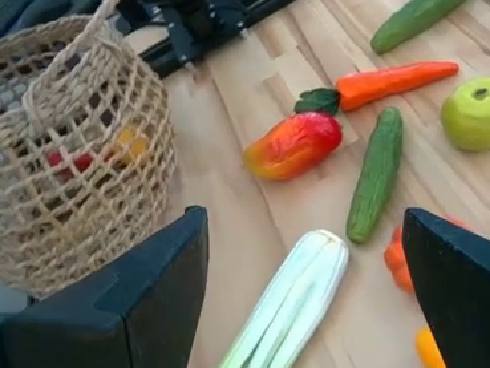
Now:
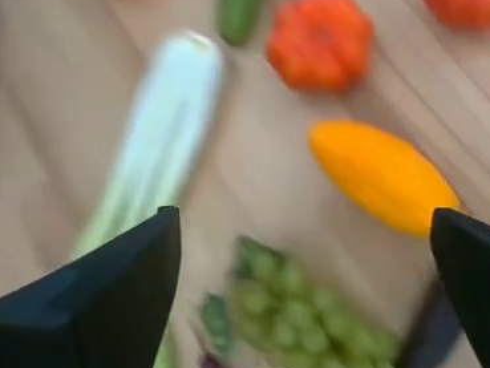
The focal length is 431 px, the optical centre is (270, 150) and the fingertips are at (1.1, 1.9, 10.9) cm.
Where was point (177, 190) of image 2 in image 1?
[289, 365]
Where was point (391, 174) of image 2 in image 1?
out of view
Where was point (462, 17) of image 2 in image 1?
out of view
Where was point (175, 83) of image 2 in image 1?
[307, 268]
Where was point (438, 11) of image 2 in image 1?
out of view
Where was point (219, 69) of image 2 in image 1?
[343, 263]
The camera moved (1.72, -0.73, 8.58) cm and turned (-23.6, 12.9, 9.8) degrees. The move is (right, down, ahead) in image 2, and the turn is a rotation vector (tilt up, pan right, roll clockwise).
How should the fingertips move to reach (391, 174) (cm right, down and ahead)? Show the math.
In image 1: out of view, so can't triangulate
Estimated depth ~ 27.7 cm
Right of the camera = (x - centre x) * depth / focal length = (391 - 270) * 27.7 / 431 = 7.8 cm
Down from the camera = (y - centre y) * depth / focal length = (174 - 150) * 27.7 / 431 = 1.5 cm
Offset = (right, down, depth) - fingertips = (7.8, 1.5, 27.7) - (1.1, 1.9, 10.9) = (6.7, -0.4, 16.8) cm
Would the fingertips close on that exact spot? no
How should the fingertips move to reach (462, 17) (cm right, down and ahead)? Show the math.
In image 1: out of view, so can't triangulate
Estimated depth ~ 29.5 cm
Right of the camera ~ 13.3 cm
Down from the camera ~ -9.2 cm
Offset = (right, down, depth) - fingertips = (13.3, -9.2, 29.5) - (1.1, 1.9, 10.9) = (12.2, -11.1, 18.6) cm
Would the fingertips close on that exact spot? no
